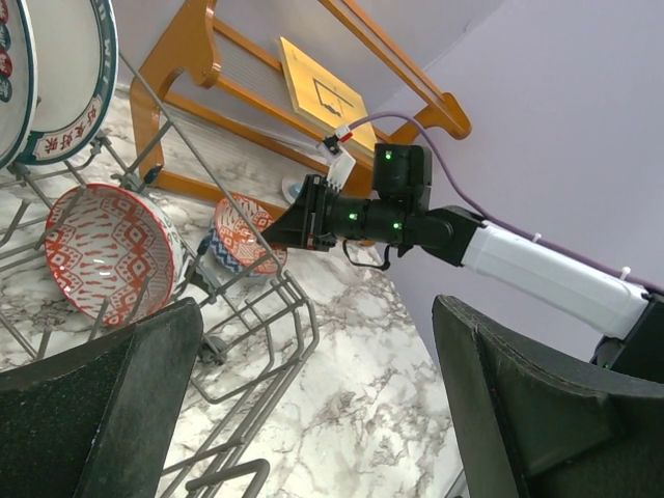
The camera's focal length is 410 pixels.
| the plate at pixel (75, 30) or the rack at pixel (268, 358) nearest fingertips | the plate |
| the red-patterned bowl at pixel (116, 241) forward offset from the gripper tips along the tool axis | 17 centimetres |
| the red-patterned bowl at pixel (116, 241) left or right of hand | left |
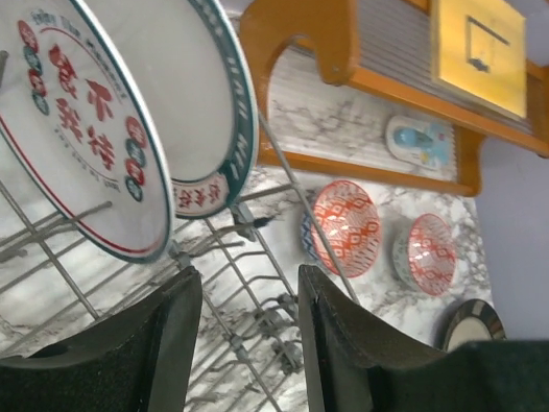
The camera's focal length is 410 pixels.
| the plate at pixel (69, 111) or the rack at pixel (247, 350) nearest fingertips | the plate |
